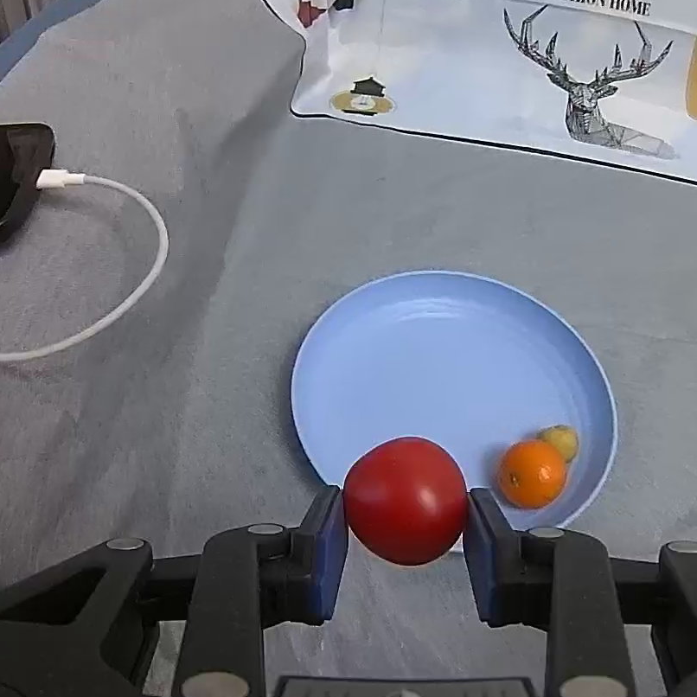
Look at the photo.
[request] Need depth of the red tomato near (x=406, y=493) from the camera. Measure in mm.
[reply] 135
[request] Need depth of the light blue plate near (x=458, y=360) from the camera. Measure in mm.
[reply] 416
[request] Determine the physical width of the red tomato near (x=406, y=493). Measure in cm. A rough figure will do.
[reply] 3
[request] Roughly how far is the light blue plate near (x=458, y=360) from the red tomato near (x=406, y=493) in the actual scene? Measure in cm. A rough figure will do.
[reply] 28
